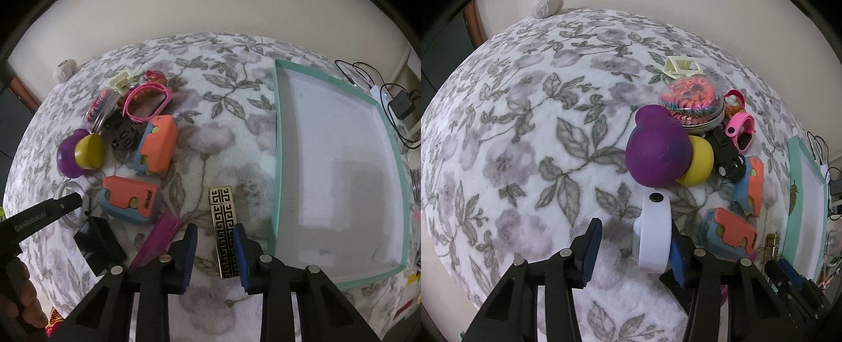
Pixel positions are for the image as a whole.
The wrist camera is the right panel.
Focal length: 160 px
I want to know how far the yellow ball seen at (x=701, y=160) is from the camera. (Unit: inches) The yellow ball seen at (x=701, y=160) sits about 4.5 inches away.
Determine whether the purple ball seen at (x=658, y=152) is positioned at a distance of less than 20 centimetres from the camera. Yes
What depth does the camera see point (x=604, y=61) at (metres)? Looks like 0.189 metres.
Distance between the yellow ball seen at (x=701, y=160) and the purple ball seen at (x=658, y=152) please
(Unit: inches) 1.5 inches or so.
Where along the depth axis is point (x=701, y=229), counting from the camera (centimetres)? Around 14.1 centimetres.
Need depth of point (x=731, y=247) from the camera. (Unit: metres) Looks like 0.124 metres.
